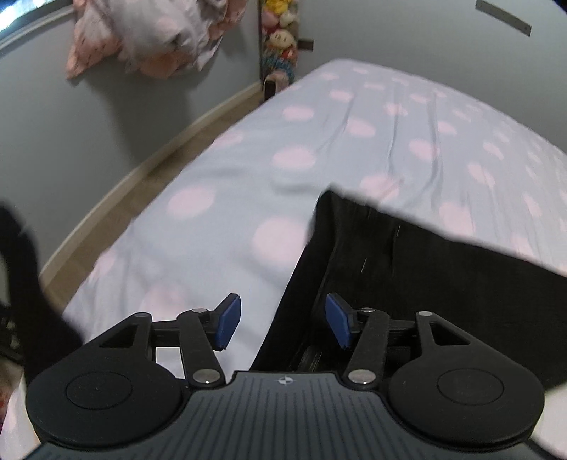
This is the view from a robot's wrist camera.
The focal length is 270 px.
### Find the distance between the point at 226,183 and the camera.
Roughly 38.3 cm from the viewpoint.

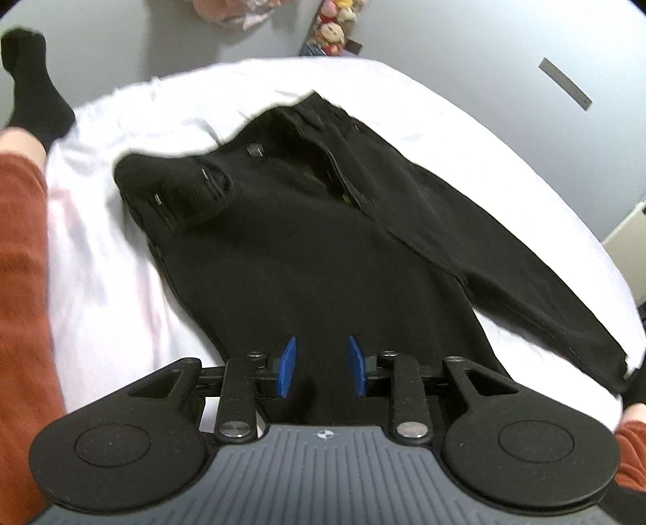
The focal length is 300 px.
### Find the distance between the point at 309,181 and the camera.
Roughly 28.8 cm from the viewpoint.

